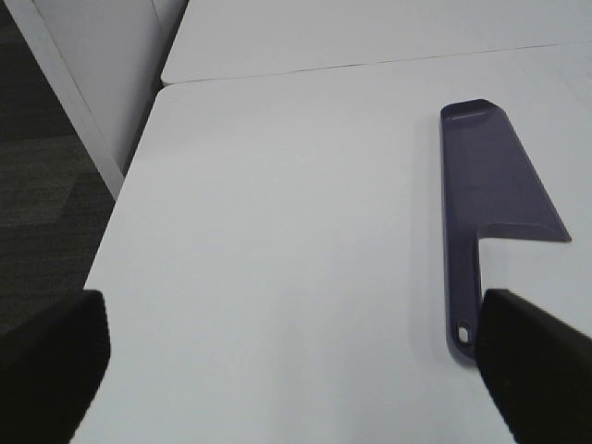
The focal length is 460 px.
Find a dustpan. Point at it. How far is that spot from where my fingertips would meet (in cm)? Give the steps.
Where the fingertips would meet: at (294, 321), depth ≈ 12.1 cm
Dustpan: at (496, 185), depth ≈ 49.1 cm
Forward = object depth − fingertip depth = 49.1 − 12.1 = 37.0 cm
Right of the fingertips ≈ 21.6 cm
Down from the fingertips ≈ -4.9 cm
Distance = √(forward² + right² + down²) = √(37.0² + 21.6² + (-4.9)²) = 43.1 cm
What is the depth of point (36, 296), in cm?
133.3
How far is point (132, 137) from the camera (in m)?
0.656
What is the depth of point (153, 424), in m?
0.363
